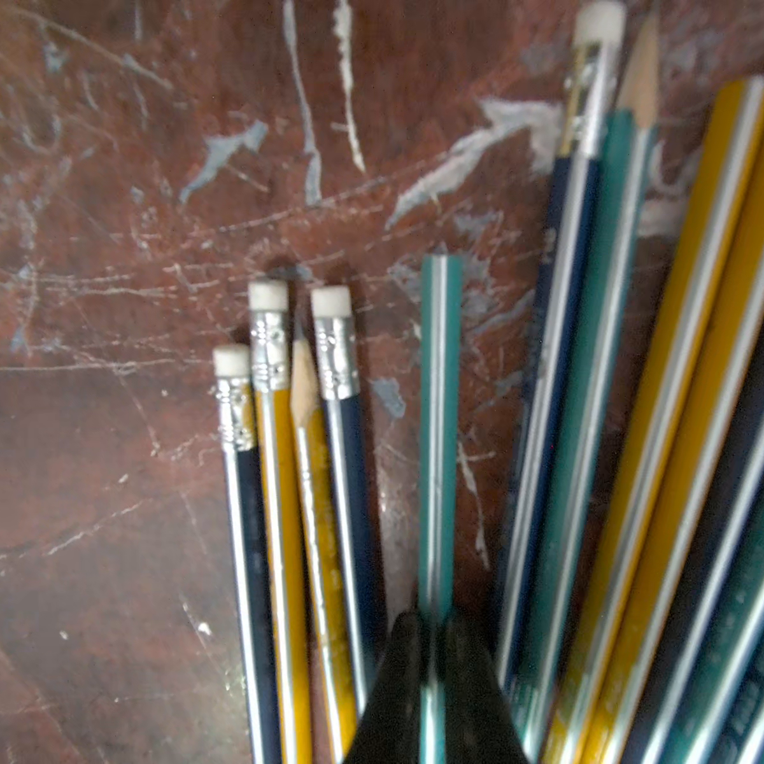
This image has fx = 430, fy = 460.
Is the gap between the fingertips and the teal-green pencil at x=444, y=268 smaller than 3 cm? No
